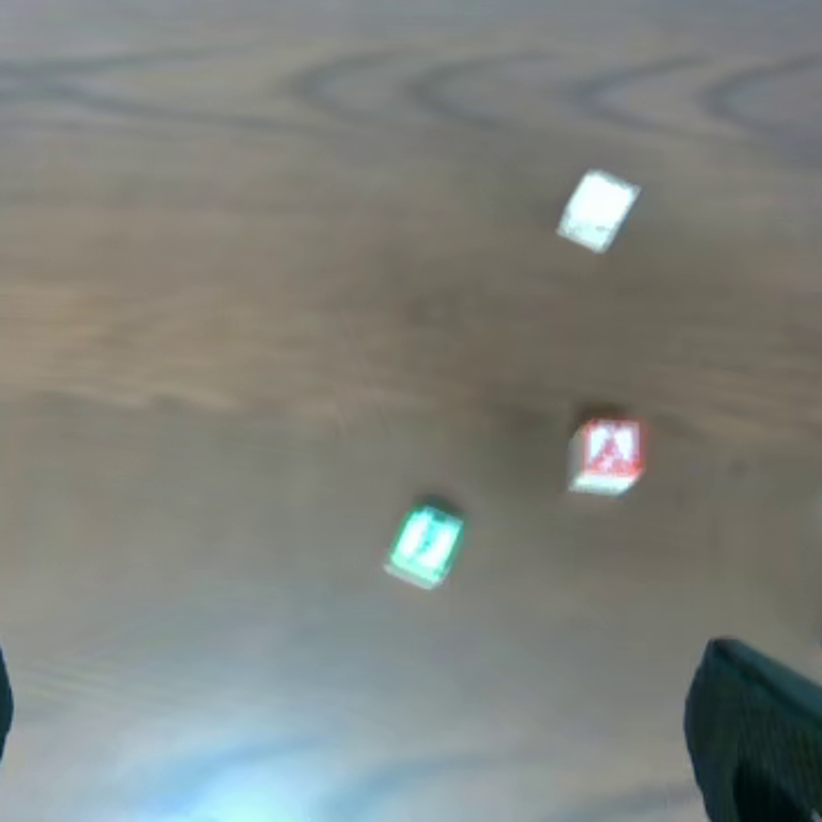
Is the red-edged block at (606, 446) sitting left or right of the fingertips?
right
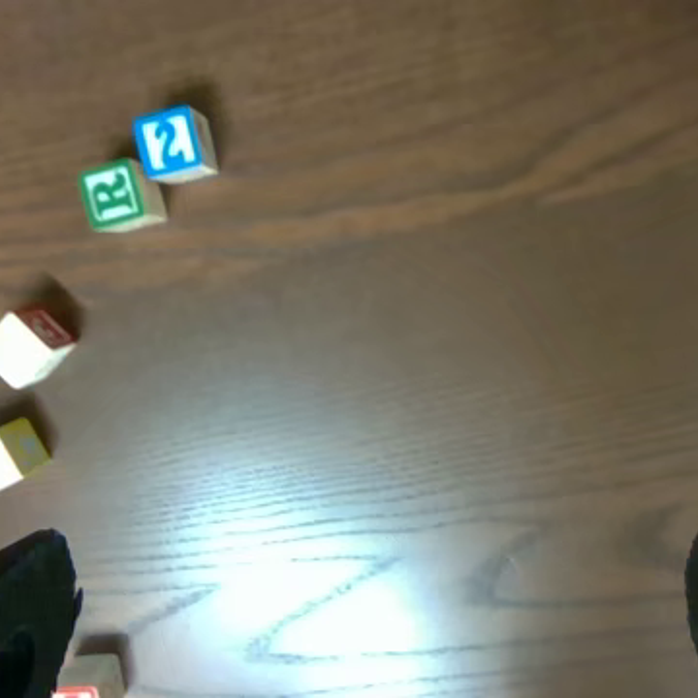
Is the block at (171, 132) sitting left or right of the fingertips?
left
